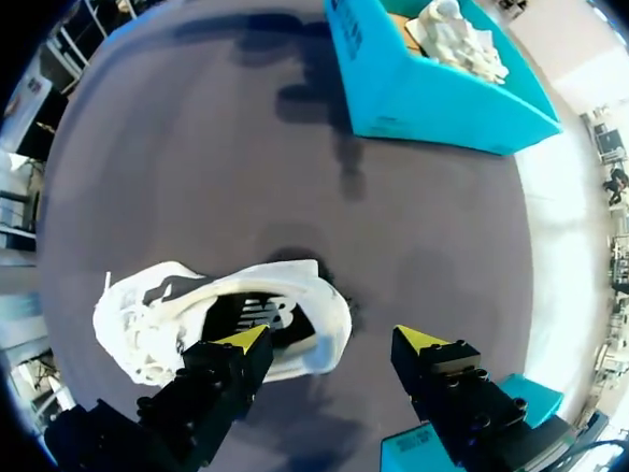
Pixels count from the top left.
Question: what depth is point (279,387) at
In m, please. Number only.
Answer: 0.213

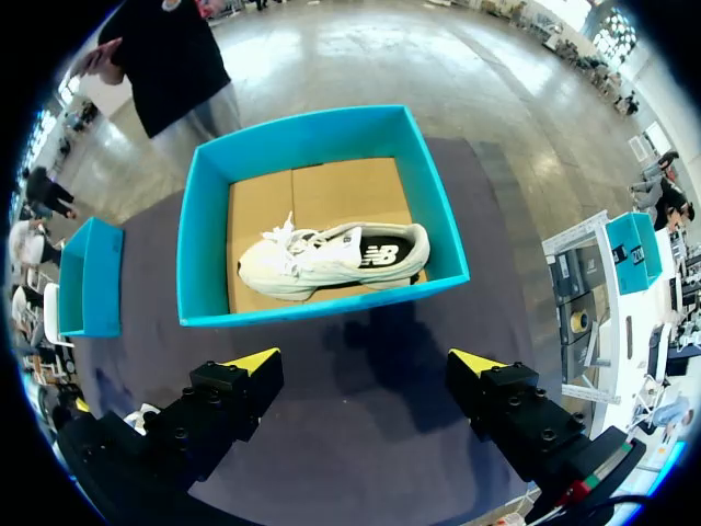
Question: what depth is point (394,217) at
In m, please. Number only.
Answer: 0.409

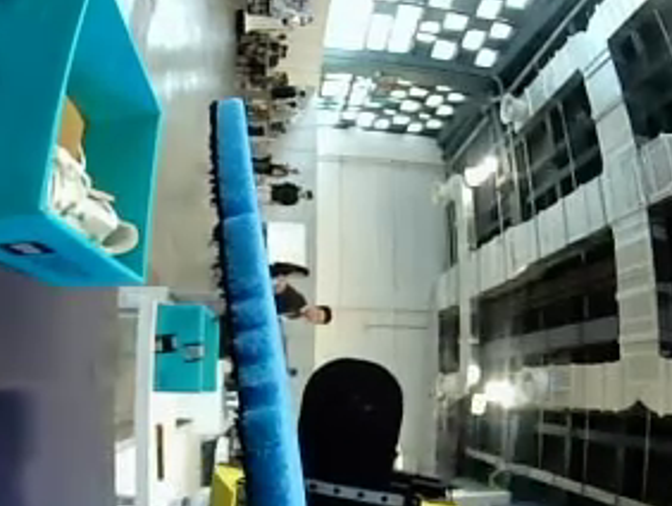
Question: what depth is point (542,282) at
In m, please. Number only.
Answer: 7.744

